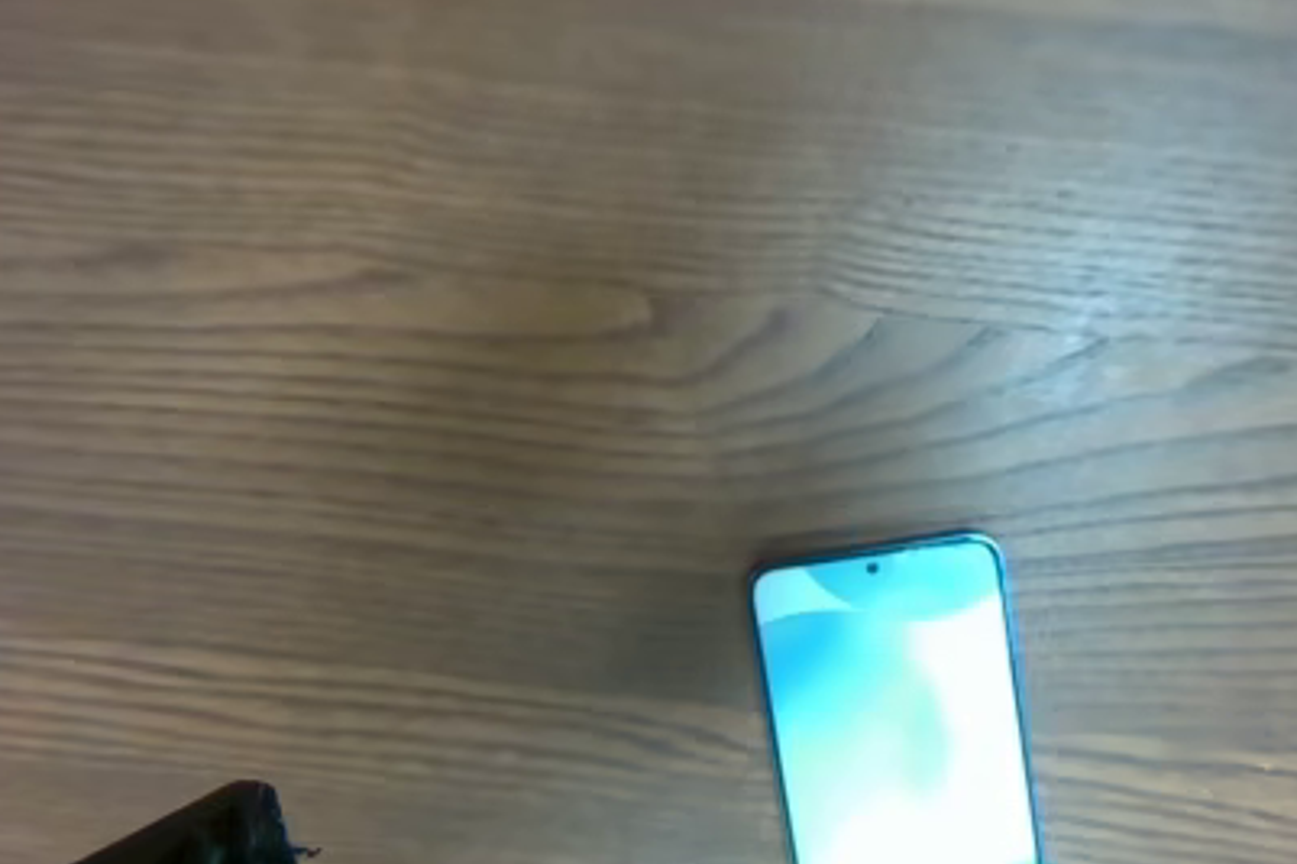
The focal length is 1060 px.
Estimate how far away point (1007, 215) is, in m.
0.30
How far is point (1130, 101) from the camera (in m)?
0.30
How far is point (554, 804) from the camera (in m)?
0.33
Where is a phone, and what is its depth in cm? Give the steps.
Pixel: (881, 616)
Opposite edges: (788, 815), (1031, 781)
Span in pixels = √((1031 − 788)² + (815 − 781)²) = 245 px
Real span ≈ 7.4 cm
Depth = focal length × real span / span in pixels = 1060 × 7.4 / 245 = 32.0 cm
